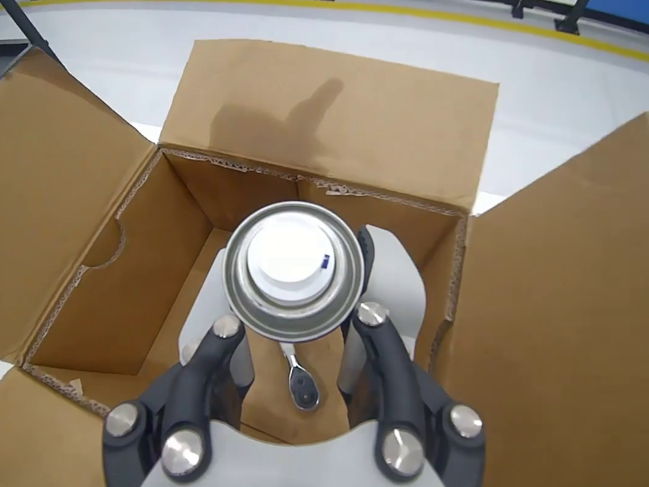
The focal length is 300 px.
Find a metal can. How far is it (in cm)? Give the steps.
Pixel: (293, 261)
Opposite edges: (222, 272), (363, 272)
Apparent size = 363 - 222 = 141 px
True size: about 4.4 cm
Depth = focal length * true size / apparent size = 300 * 4.4 / 141 = 9.4 cm
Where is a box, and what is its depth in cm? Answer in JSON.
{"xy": [75, 238], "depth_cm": 24.0}
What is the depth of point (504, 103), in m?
1.37
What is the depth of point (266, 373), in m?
0.34
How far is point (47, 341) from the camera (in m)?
0.23
